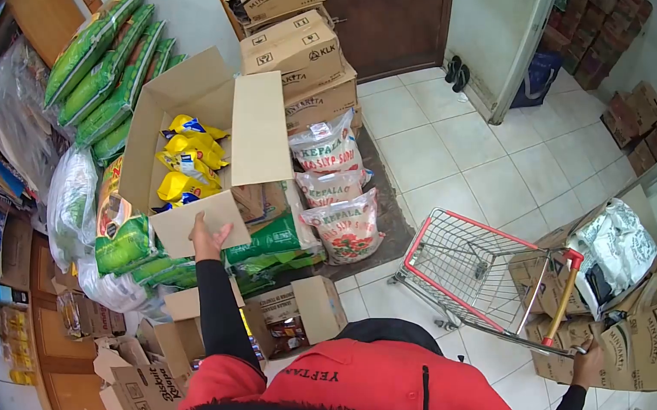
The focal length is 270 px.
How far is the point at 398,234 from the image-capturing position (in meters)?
1.434

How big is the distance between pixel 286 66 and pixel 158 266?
857mm

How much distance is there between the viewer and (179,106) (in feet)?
2.733

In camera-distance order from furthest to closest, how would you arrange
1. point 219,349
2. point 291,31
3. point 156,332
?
point 291,31 → point 156,332 → point 219,349

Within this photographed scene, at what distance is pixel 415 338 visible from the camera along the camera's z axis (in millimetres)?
414

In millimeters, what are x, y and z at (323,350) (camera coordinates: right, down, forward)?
(-8, 164, 266)

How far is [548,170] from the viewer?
1.400 meters

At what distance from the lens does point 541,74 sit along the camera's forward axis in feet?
4.462

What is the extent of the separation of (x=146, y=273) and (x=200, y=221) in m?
0.585

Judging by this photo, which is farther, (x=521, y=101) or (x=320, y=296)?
(x=521, y=101)

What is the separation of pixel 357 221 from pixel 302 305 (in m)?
0.417

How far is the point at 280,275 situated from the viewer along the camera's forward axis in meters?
1.382

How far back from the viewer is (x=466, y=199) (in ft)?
4.580

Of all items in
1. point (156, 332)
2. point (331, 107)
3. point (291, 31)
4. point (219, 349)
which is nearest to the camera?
point (219, 349)

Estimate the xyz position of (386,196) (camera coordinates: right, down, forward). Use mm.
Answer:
(334, -48, 1495)

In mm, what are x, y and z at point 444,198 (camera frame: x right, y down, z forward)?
(671, -41, 1433)

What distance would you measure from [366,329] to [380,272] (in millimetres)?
885

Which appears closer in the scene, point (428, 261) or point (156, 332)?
point (156, 332)

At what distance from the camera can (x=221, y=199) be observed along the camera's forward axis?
58.1 cm

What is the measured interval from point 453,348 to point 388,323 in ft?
3.414

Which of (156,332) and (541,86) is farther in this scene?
(541,86)

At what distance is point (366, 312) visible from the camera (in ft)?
4.229

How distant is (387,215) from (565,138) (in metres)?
1.801
